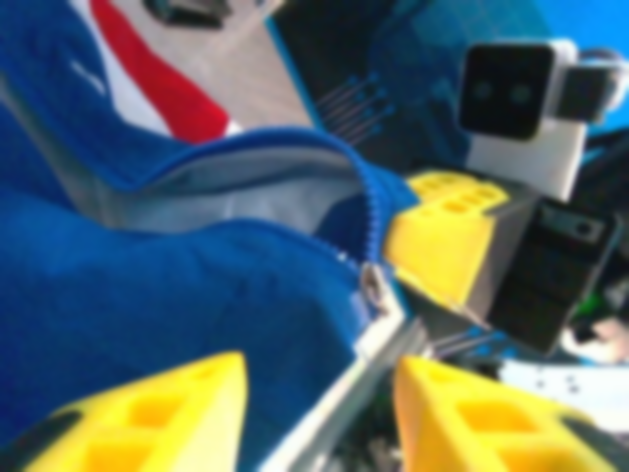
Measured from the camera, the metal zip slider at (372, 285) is 4.9 in away.
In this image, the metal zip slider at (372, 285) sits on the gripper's right.
